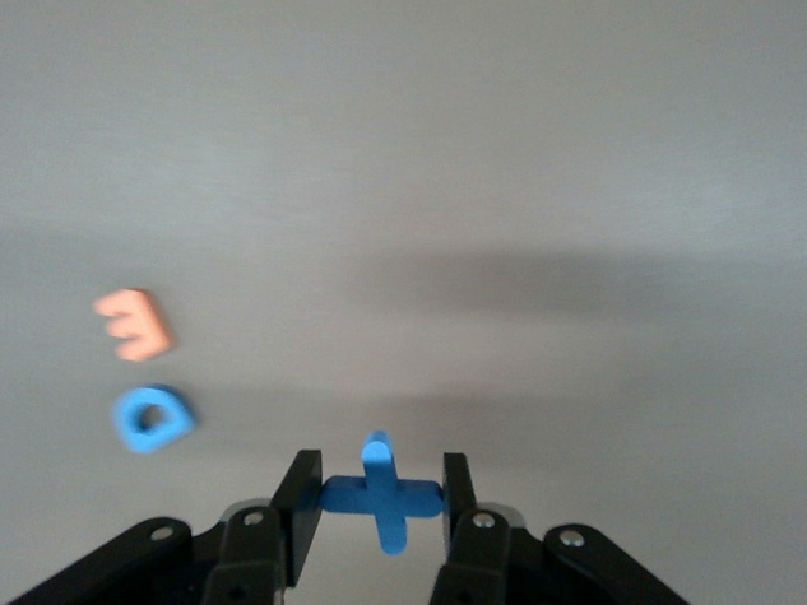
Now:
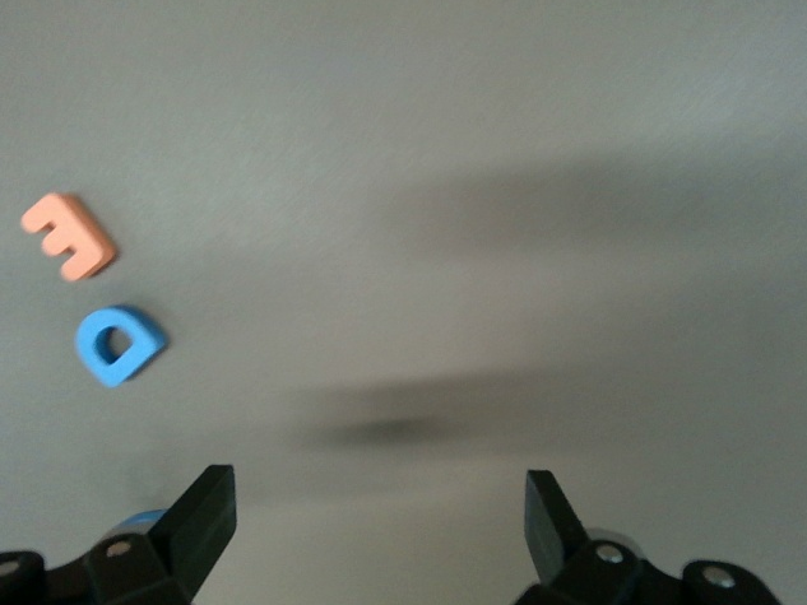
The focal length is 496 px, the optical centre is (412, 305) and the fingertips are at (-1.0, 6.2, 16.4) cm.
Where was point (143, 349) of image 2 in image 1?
[176, 427]
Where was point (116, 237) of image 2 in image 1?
[175, 331]
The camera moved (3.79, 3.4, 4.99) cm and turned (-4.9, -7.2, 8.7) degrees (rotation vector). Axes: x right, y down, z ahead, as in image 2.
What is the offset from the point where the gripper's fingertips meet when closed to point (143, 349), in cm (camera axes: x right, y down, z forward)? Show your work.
In image 1: (176, 427)
Lens distortion: small
With the camera's turn undone = (176, 427) rotated by (4.9, 7.2, -8.7) degrees = (268, 406)
Parallax in x = 268 - 143 = 125 px
Pixels from centre = 268 - 412 = -144 px
Depth = (focal length · move right - pixels from centre · move ahead) / parallax = (496 · 3.79 - (-144) · 4.99) / 125 = (1879.84 - (-718.56)) / 125 = 2598.4 / 125 = 20.8 cm
Right of the camera = (x - centre x) · depth / focal length = (143 - 412) · 20.8 / 496 = -11.3 cm
Down from the camera = (y - centre y) · depth / focal length = (349 - 305) · 20.8 / 496 = 1.8 cm
From the fingertips = (right, down, depth) - fingertips = (-11.3, 1.8, 20.8) - (-1.0, 6.2, 16.4) = (-10.3, -4.4, 4.4) cm
Between the fingers? no
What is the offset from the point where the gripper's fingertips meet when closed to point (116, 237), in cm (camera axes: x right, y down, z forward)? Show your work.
In image 1: (175, 331)
Lens distortion: small
With the camera's turn undone = (175, 331) rotated by (4.9, 7.2, -8.7) degrees = (251, 318)
Parallax in x = 251 - 116 = 135 px
Pixels from centre = 251 - 412 = -161 px
Depth = (focal length · move right - pixels from centre · move ahead) / parallax = (496 · 3.79 - (-161) · 4.99) / 135 = (1879.84 - (-803.39)) / 135 = 2683.23 / 135 = 19.9 cm
Right of the camera = (x - centre x) · depth / focal length = (116 - 412) · 19.9 / 496 = -11.9 cm
Down from the camera = (y - centre y) · depth / focal length = (237 - 305) · 19.9 / 496 = -2.7 cm
From the fingertips = (right, down, depth) - fingertips = (-11.9, -2.7, 19.9) - (-1.0, 6.2, 16.4) = (-10.9, -8.9, 3.5) cm
Between the fingers? no
